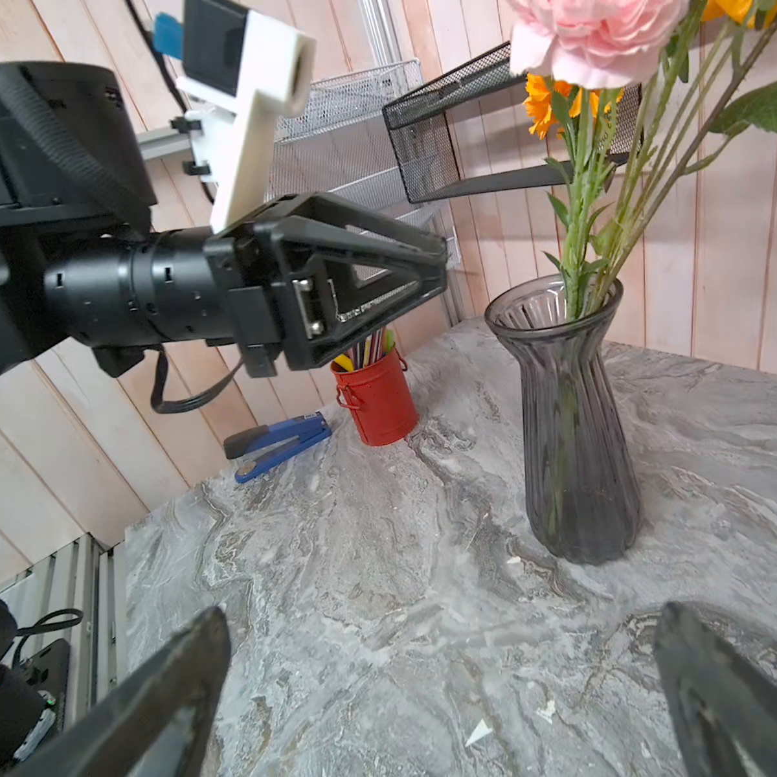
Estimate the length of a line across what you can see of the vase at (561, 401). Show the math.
Physical size ≈ 22.5 cm
Edge pixels: (551, 274), (576, 563)
Size in the image = √((576 - 551)² + (563 - 274)²) = 290 px
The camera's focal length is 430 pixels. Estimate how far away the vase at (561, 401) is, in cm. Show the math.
Depth = focal length · physical size / size in the image = 430 · 22.5 / 290 = 33.4 cm
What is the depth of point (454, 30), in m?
0.651
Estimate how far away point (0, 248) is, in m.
0.192
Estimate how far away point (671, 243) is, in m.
0.555
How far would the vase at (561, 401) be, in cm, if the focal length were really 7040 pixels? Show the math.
Depth = focal length · physical size / size in the image = 7040 · 22.5 / 290 = 546.2 cm
